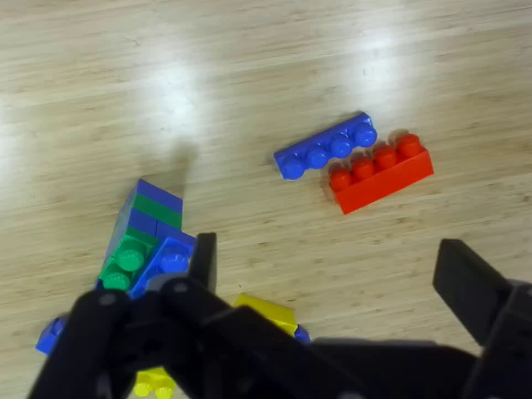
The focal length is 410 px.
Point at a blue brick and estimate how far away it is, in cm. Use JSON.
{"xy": [326, 147], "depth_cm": 49.9}
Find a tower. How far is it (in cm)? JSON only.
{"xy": [159, 210], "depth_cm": 47.7}
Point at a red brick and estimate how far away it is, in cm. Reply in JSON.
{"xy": [382, 180], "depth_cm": 52.5}
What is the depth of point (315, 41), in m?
0.461
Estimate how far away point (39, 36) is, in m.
0.425
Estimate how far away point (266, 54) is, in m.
0.461
